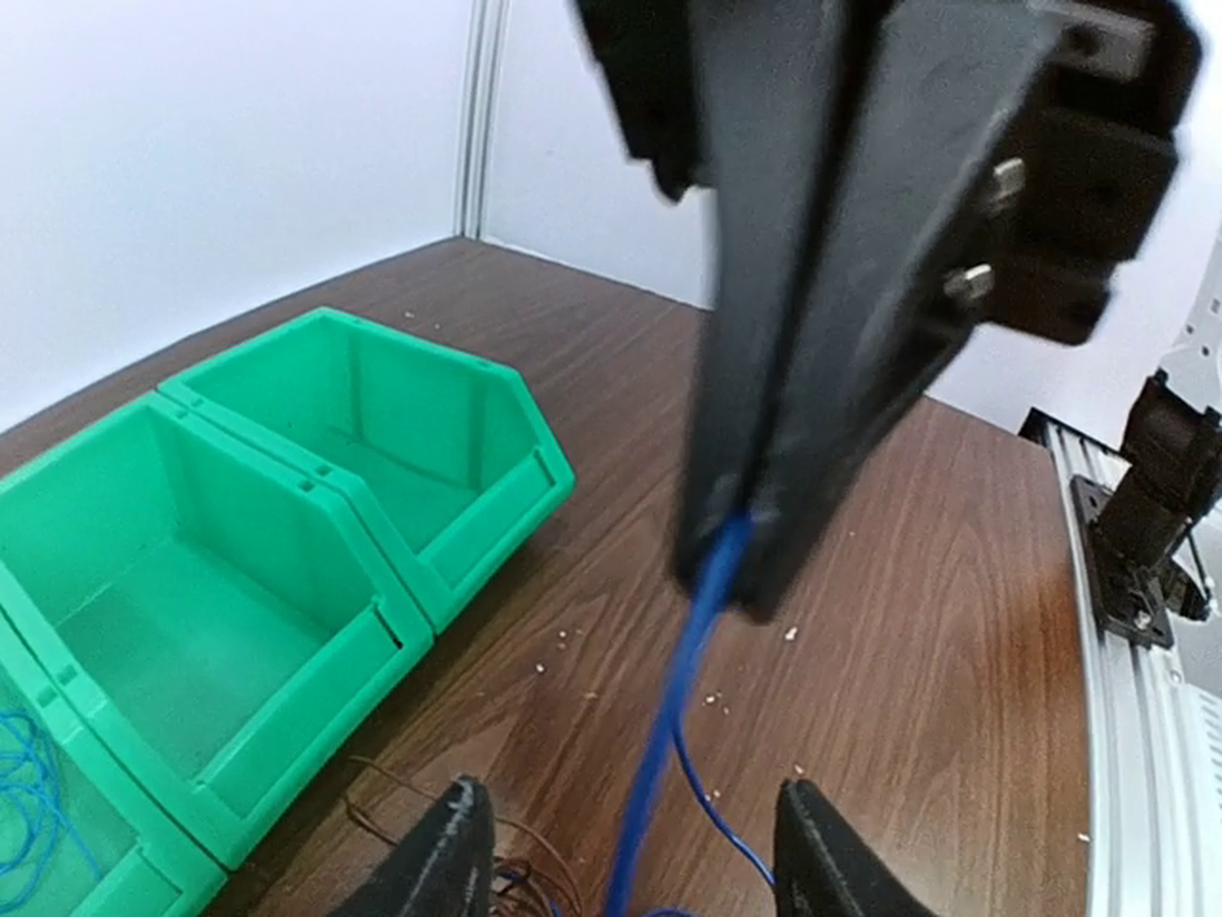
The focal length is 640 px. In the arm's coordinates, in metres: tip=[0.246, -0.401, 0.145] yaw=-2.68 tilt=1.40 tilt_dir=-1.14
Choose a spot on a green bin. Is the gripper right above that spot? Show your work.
Green bin: at (430, 434)
Spot straight below the gripper: (634, 810)
Gap right in the picture ~ -0.099 m
Gap up in the picture ~ 0.249 m
Picture right, in the arm's axes = (cos(yaw), sin(yaw)) = (cos(-2.68), sin(-2.68)) = (-0.895, -0.445)
Picture up, in the arm's axes = (-sin(yaw), cos(yaw)) = (0.445, -0.895)
Move = gap right * picture right + gap up * picture up = -0.099 * (-0.895, -0.445) + 0.249 * (0.445, -0.895) = (0.199, -0.179) m
Target = tip + move = (0.246, -0.401) + (0.199, -0.179) = (0.445, -0.580) m
Length of the move = sqrt(0.199**2 + (-0.179)**2) = 0.268 m
Lined up (within 0.02 m)? 0.268 >= 0.02, so no
